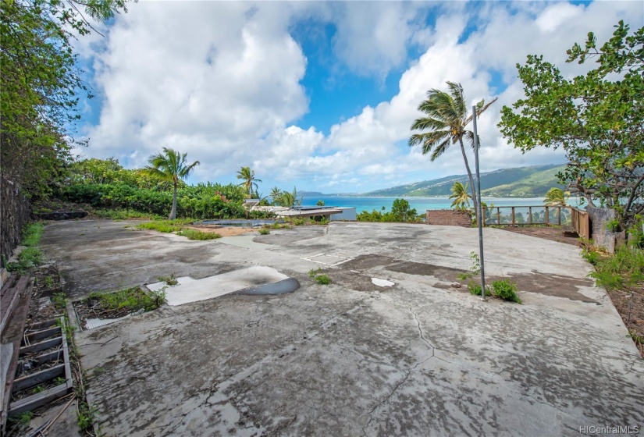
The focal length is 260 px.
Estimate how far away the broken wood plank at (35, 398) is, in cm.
178.0
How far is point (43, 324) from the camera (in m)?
2.818
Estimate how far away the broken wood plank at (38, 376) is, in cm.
196.8
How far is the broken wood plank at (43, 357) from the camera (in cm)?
226.2
